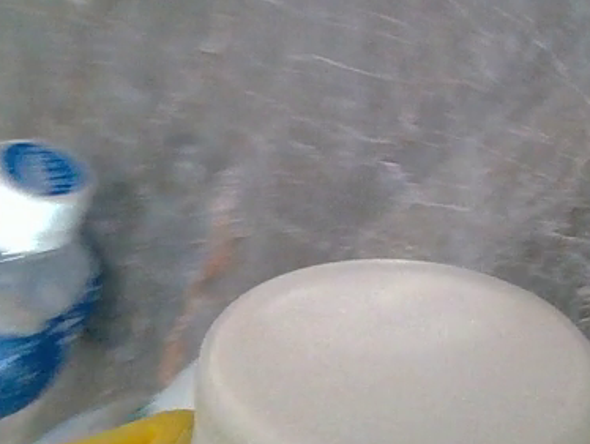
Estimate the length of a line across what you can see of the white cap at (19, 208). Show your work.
Physical size ≈ 3.6 cm
Edge pixels: (3, 251), (45, 142)
Size in pixels = √((45 - 3)² + (251 - 142)²) = 117 px
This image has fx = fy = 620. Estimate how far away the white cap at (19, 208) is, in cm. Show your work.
Depth = focal length × physical size / size in pixels = 620 × 3.6 / 117 = 19.1 cm
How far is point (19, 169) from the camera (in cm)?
18.1
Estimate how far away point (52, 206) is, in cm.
18.1
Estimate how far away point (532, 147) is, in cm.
14.1
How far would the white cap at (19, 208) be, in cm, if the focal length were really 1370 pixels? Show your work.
Depth = focal length × physical size / size in pixels = 1370 × 3.6 / 117 = 42.2 cm
